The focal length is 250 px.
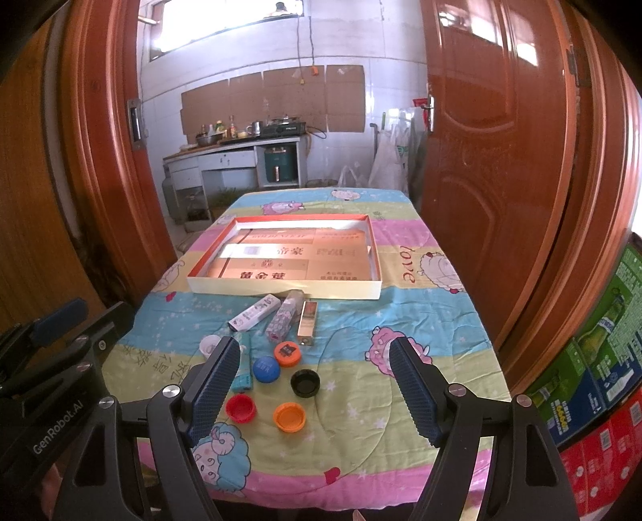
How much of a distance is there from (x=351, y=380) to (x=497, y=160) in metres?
0.684

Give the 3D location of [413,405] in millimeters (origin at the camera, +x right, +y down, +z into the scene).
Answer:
(37, 51, 81)

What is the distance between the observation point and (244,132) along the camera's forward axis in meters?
1.944

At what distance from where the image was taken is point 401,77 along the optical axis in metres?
1.574

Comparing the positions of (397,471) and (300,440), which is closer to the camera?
(397,471)

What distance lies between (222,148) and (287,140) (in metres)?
0.505

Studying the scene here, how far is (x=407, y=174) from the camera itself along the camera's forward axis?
1613 millimetres

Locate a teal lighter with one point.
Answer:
(243, 369)

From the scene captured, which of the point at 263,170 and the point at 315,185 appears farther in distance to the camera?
the point at 315,185

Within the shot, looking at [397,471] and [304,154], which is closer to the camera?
[397,471]

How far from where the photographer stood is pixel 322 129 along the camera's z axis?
76.72 inches

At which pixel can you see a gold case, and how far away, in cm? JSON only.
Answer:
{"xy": [308, 323], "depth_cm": 29.6}

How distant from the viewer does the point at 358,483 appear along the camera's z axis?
0.155 meters

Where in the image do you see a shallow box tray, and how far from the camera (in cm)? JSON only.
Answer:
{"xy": [281, 289], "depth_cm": 35.2}

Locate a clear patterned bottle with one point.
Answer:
(285, 317)

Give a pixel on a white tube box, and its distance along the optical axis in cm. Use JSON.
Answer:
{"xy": [255, 313], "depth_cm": 32.4}

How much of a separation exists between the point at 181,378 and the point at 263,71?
95.37 inches

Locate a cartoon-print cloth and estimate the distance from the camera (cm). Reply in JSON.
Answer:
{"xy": [421, 321], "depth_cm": 30.7}

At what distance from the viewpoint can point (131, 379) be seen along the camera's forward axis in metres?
0.234

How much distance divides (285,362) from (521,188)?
637mm

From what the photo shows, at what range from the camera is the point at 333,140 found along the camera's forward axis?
1985mm

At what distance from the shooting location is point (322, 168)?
214.3 cm

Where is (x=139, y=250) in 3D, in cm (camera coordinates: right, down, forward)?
(-32.0, -4.3, 36.2)
